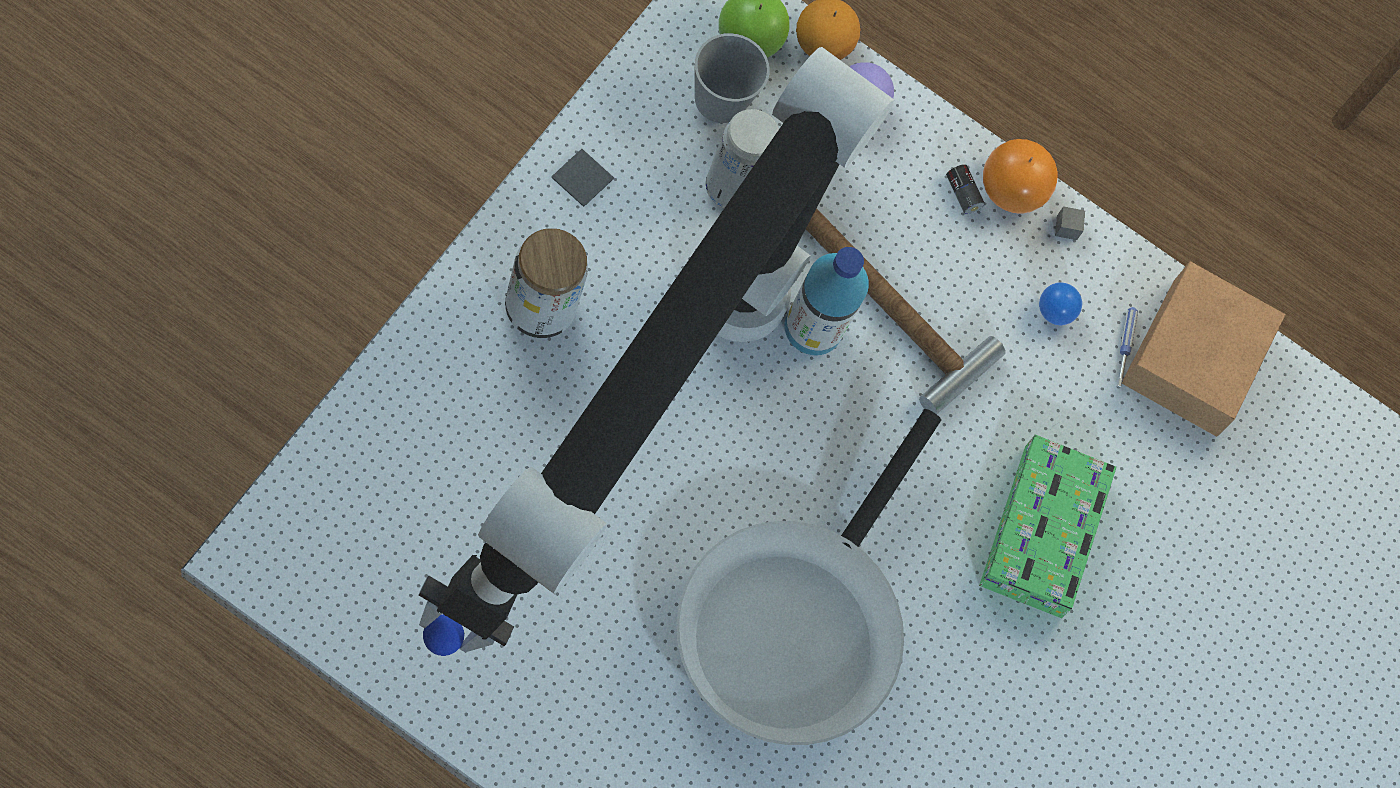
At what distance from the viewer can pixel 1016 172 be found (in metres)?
2.943

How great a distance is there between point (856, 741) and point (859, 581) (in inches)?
6.64

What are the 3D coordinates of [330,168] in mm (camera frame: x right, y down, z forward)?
(-524, -320, 3763)

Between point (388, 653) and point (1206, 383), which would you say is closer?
point (388, 653)

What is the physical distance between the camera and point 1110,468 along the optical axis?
9.423 feet

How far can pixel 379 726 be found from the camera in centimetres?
349.7

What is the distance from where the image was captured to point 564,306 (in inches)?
109.64

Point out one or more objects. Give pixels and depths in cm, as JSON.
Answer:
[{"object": "ball", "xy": [443, 636], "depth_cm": 253.9}, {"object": "block", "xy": [1070, 223], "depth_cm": 298.6}]

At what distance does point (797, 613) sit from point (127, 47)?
1526 mm

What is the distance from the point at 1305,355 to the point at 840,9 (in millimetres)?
655

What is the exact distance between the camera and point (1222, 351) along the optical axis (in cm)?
292.4

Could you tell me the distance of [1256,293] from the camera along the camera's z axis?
3929 millimetres

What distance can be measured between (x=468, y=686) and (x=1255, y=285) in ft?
5.501

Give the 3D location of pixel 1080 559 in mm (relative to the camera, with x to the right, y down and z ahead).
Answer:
(406, 176, 2830)

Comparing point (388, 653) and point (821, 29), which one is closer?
point (388, 653)

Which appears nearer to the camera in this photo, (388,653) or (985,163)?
(388,653)

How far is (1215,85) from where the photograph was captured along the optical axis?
4043mm

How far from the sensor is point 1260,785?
9.243 feet
